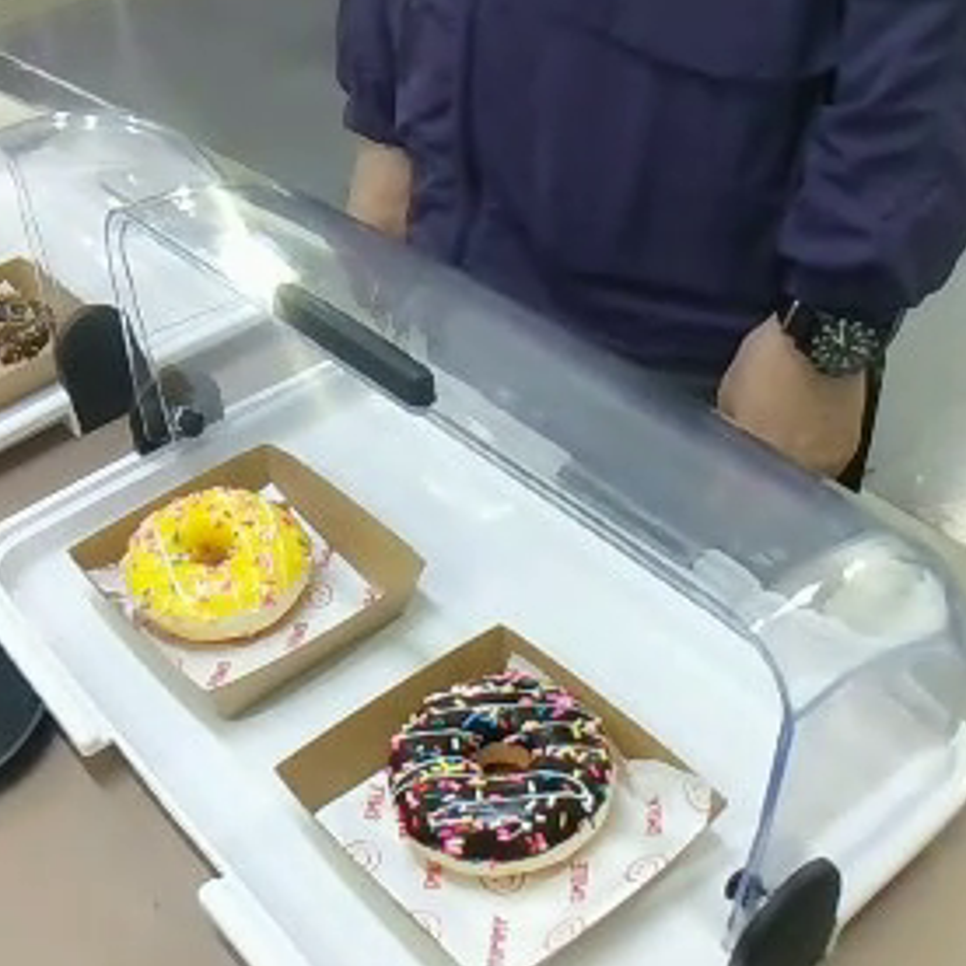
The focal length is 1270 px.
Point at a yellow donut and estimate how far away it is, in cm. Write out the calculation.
Location: (218, 558)
Edges: (124, 565), (309, 565)
Size in the image = 309 − 124 = 185 px
Actual size ≈ 9.3 cm
Depth = focal length × actual size ÷ size in the image = 1270 × 9.3 ÷ 185 = 63.8 cm
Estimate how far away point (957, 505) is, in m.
1.798
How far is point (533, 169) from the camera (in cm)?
74.7
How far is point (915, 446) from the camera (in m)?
1.904
